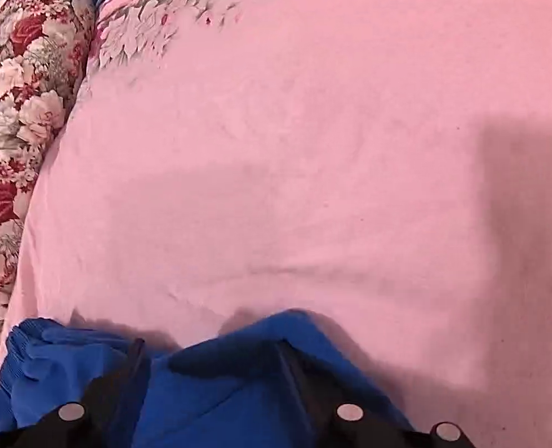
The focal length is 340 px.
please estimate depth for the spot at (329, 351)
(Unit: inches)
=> 4.2 in, roughly.
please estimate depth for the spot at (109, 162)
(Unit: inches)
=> 10.2 in, roughly.
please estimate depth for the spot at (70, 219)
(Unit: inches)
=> 10.8 in, roughly.
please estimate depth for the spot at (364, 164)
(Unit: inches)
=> 5.1 in, roughly.
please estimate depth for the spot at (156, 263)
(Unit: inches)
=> 7.1 in, roughly.
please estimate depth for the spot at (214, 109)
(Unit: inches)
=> 7.7 in, roughly.
